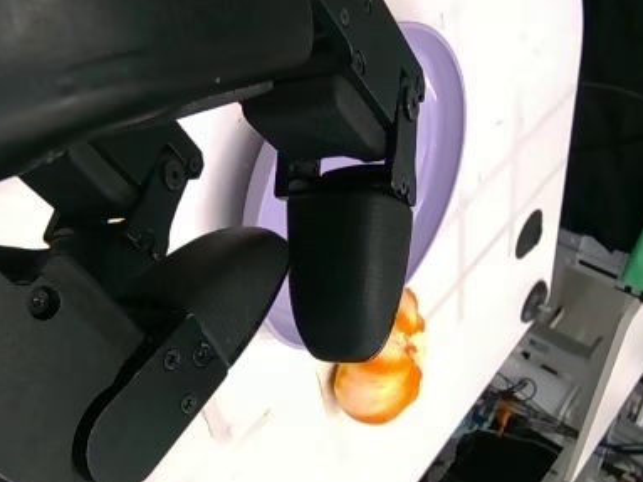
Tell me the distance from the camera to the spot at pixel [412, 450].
0.727 meters.

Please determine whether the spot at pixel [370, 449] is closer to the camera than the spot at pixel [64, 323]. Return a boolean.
False

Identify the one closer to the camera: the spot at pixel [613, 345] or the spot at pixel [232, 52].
The spot at pixel [232, 52].

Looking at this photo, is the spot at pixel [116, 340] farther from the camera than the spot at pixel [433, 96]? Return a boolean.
False

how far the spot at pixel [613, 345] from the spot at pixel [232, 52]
1.290 meters.

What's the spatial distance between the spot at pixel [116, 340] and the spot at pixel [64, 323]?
0.010 meters.

